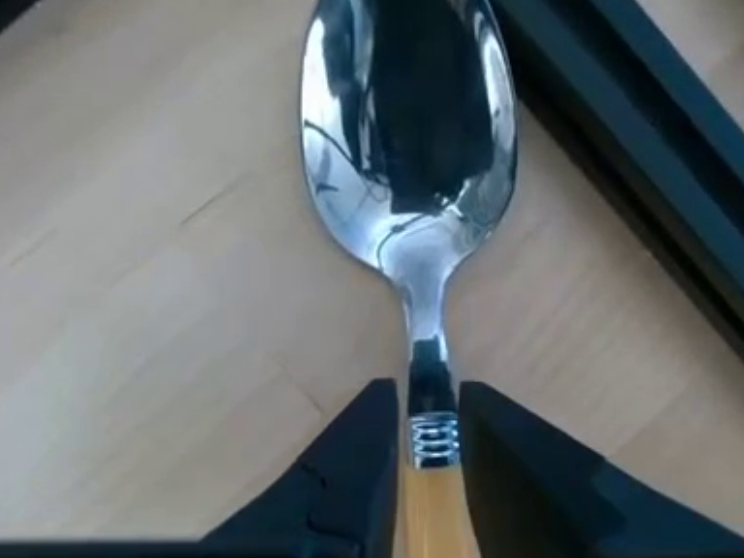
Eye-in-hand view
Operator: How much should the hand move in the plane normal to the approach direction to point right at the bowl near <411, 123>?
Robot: Left: 0.005 meters, then up: 0.044 meters.
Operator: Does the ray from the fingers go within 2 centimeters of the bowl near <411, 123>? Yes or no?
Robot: No.
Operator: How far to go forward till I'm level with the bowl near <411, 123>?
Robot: About 0.029 meters.
